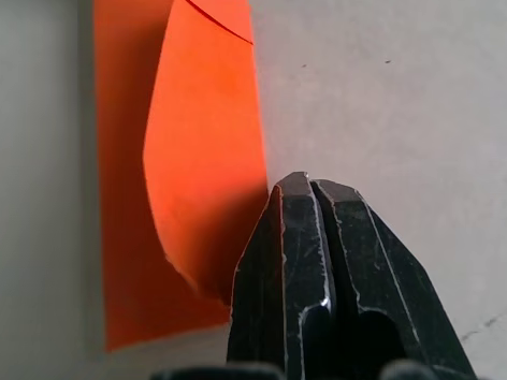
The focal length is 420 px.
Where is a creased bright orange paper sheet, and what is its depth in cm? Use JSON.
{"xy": [182, 152], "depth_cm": 10.0}
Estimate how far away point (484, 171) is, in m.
0.116
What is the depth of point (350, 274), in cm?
6.2
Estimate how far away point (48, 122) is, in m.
0.126
